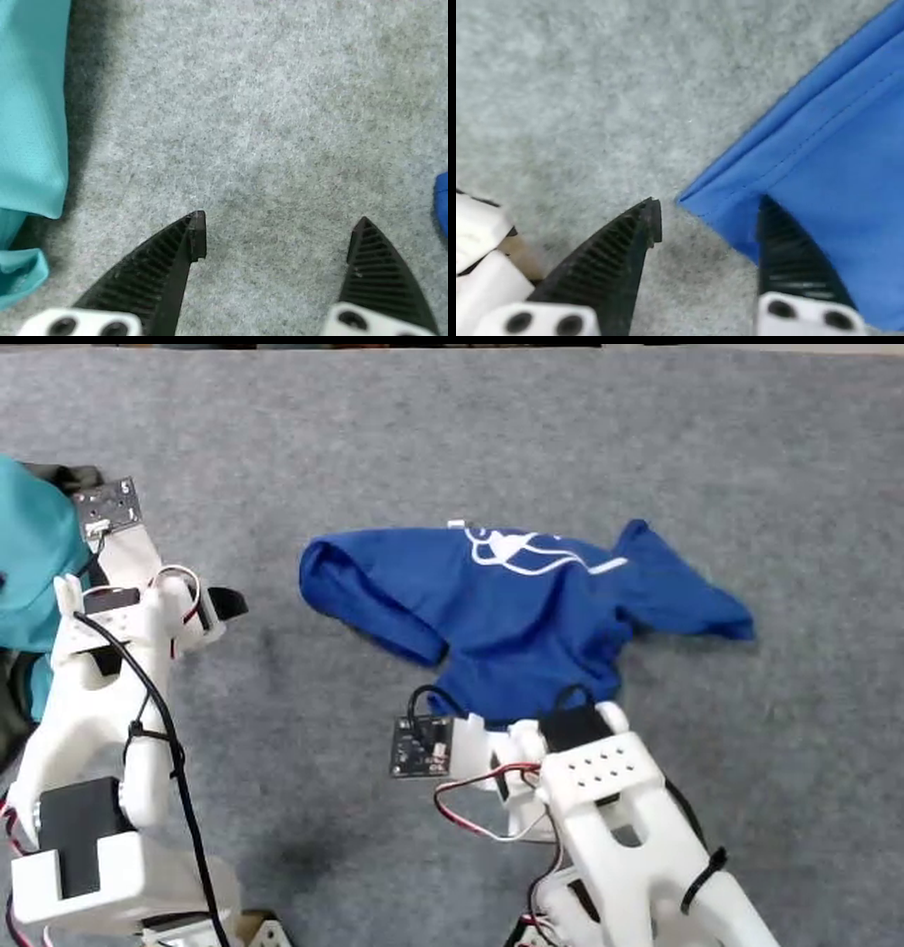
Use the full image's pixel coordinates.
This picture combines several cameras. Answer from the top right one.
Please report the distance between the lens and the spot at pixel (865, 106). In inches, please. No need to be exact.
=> 4
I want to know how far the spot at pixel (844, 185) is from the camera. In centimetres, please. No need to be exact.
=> 12
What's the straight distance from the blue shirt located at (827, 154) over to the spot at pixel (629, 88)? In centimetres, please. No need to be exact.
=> 8
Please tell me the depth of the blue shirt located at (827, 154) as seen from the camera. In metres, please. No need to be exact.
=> 0.12
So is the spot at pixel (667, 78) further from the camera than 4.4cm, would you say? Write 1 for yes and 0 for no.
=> 1
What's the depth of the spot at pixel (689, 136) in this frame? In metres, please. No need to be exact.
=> 0.12
